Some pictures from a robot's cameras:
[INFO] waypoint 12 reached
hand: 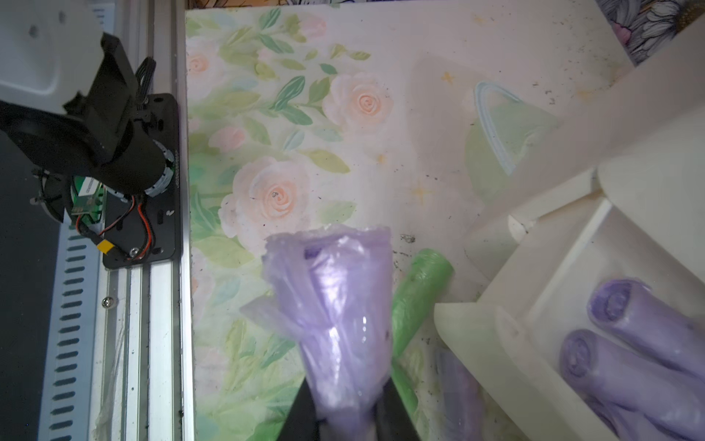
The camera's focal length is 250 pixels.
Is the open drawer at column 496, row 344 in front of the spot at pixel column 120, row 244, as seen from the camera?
Yes
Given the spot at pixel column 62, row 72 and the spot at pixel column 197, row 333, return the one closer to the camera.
The spot at pixel column 62, row 72
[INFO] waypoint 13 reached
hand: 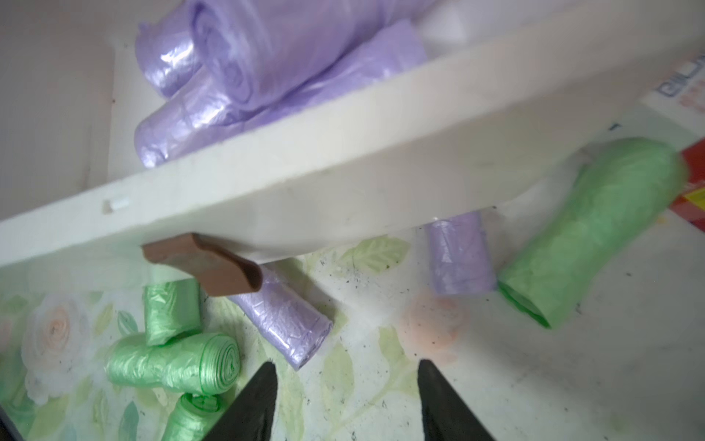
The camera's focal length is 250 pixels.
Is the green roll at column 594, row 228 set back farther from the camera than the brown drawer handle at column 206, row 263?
Yes
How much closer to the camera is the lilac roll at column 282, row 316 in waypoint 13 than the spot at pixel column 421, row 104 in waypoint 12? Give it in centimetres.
17.2 cm
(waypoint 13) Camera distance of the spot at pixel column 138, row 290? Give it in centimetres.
~25.4 cm
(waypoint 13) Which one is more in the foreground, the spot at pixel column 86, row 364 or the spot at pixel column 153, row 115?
The spot at pixel column 153, row 115
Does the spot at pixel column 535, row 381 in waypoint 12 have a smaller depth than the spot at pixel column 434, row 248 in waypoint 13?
Yes
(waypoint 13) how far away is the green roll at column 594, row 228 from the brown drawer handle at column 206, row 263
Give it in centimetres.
~18.5 cm
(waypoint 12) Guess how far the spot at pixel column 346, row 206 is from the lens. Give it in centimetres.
~29.3 cm
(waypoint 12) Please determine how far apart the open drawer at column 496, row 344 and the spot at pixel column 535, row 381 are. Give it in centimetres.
~2.1 cm
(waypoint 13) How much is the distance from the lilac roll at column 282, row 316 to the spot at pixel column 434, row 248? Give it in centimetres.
~10.9 cm
